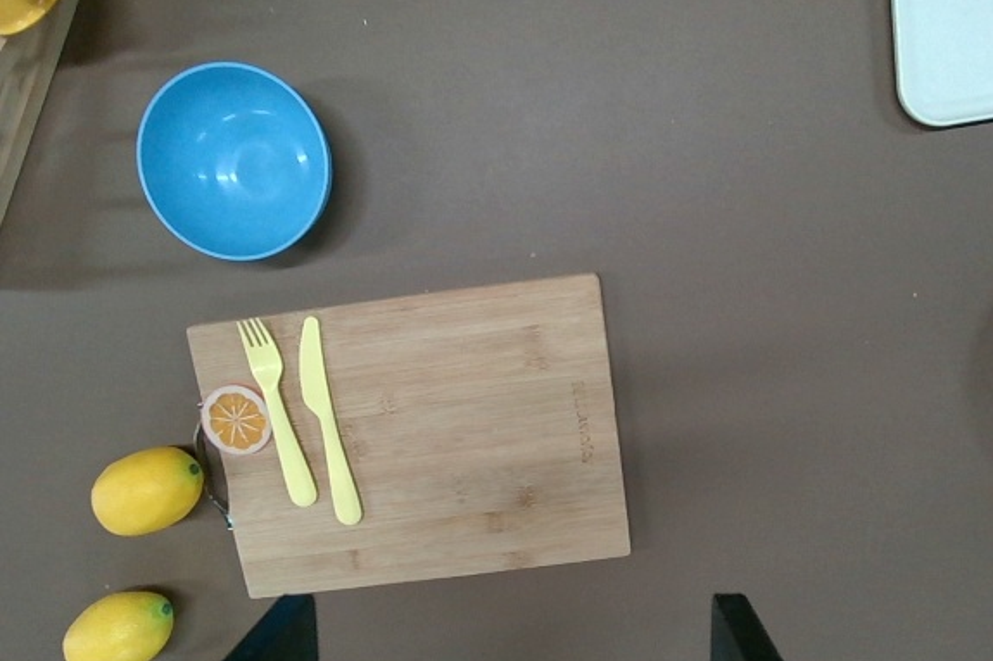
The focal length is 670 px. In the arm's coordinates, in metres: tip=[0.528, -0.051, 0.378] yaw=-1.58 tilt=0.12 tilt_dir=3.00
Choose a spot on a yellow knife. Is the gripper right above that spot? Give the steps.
Yellow knife: pixel (313, 366)
Going straight down, the gripper lands at: (552, 335)
Error right in the picture ≈ -0.192 m
Error up in the picture ≈ -0.020 m
Picture right, in the arm's axes = (cos(yaw), sin(yaw)) = (cos(-1.58), sin(-1.58)) = (-0.009, -1.000)
Picture up, in the arm's axes = (-sin(yaw), cos(yaw)) = (1.000, -0.009)
Move = error right × picture right + error up × picture up = -0.192 × (-0.009, -1.000) + (-0.020) × (1.000, -0.009) = (-0.018, 0.192) m
New position = tip + move = (0.528, -0.051) + (-0.018, 0.192) = (0.510, 0.141) m
Distance to move = √((-0.018)² + 0.192²) = 0.193 m
Lined up (within 0.02 m)? 0.193 ≥ 0.02, so no
